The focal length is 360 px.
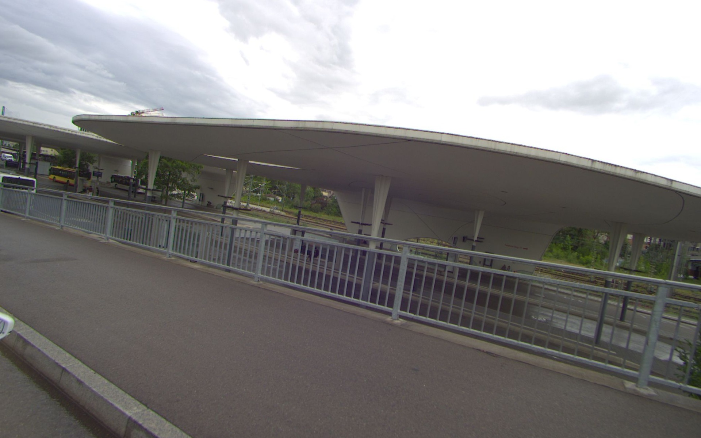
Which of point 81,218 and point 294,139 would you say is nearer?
point 81,218

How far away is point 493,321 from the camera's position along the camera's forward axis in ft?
69.8

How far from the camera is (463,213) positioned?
44.1 m

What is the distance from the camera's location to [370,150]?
481 inches

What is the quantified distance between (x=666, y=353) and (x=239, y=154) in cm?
2647

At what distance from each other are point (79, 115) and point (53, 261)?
19.6m

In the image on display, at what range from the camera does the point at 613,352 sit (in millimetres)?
19006

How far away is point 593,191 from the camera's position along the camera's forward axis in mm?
12498

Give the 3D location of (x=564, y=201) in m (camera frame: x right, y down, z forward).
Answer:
(8.31, -1.04, 14.07)

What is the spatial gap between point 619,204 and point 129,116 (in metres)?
22.1

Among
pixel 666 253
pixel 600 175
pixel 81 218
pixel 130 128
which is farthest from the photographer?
pixel 666 253

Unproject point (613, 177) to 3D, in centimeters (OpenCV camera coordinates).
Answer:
(800, -152, 1102)

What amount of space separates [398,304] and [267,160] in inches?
441

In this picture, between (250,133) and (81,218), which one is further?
(250,133)

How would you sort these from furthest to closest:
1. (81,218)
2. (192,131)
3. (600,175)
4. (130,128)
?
1. (130,128)
2. (192,131)
3. (600,175)
4. (81,218)

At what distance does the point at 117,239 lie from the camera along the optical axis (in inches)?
324

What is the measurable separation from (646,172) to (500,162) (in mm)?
4585

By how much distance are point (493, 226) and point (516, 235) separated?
2.65 m

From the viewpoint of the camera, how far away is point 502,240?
42263 millimetres

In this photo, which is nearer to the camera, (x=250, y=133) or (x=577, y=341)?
(x=250, y=133)

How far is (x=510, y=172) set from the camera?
38.5 ft

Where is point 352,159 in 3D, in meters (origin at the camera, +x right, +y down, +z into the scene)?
(0.02, -2.50, 13.45)

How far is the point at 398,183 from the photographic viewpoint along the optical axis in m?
18.4
